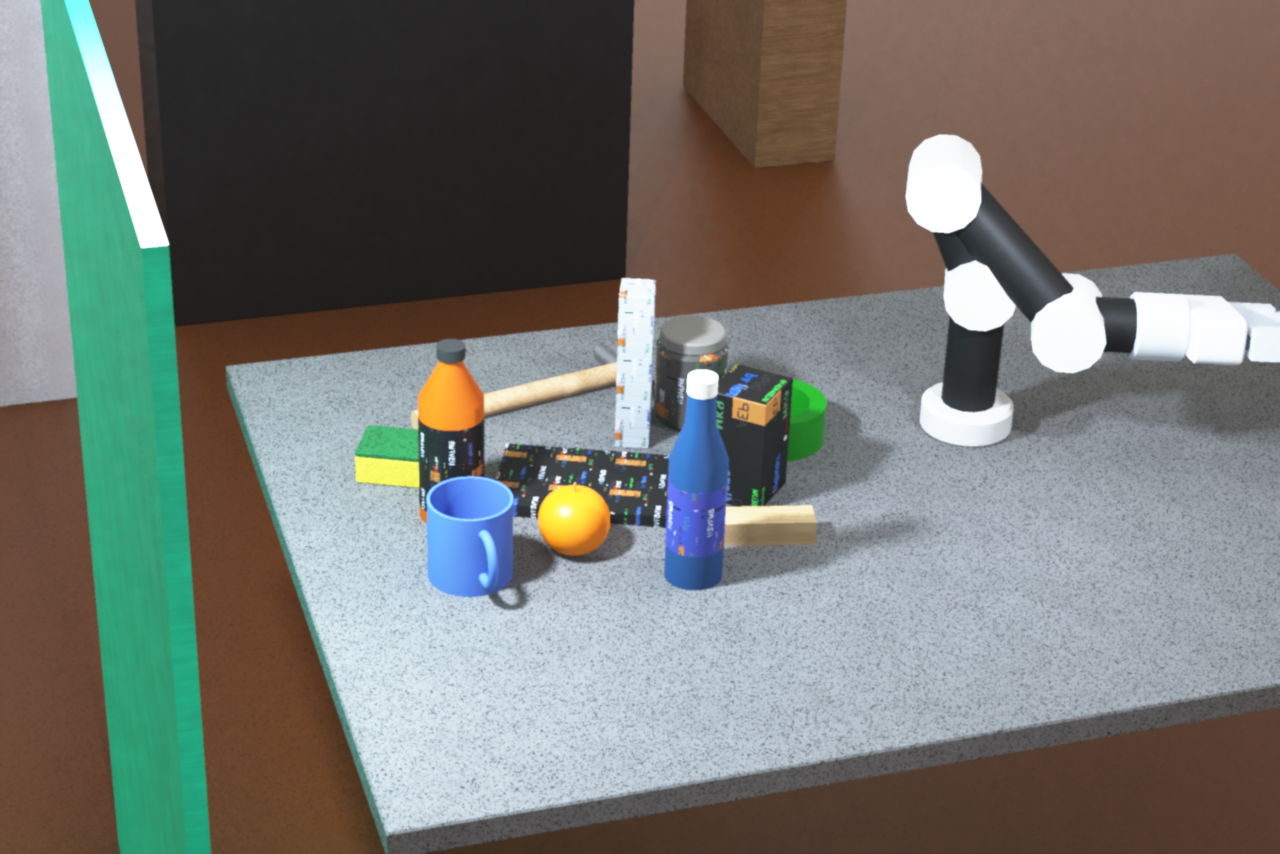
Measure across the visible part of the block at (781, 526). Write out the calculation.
True span ≈ 9.5 cm
Endpoints: (725, 526), (815, 526)
Span in the image = 815 - 725 = 90 px
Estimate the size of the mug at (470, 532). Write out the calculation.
True span ≈ 12.5 cm
Endpoints: (470, 477), (470, 596)
Span in the image = 596 - 477 = 119 px
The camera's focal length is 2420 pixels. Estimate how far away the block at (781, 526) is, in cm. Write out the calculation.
Distance from the camera = focal length · true span / span in the image = 2420 · 9.5 / 90 = 255.4 cm
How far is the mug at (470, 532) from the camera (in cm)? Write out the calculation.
Distance from the camera = focal length · true span / span in the image = 2420 · 12.5 / 119 = 254.2 cm
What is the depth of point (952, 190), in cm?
261.1
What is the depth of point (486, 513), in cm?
249.7
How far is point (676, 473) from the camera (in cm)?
241.8
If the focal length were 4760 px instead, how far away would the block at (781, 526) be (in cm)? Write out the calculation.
Distance from the camera = focal length · true span / span in the image = 4760 · 9.5 / 90 = 502.4 cm
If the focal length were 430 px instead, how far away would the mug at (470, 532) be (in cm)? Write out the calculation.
Distance from the camera = focal length · true span / span in the image = 430 · 12.5 / 119 = 45.2 cm
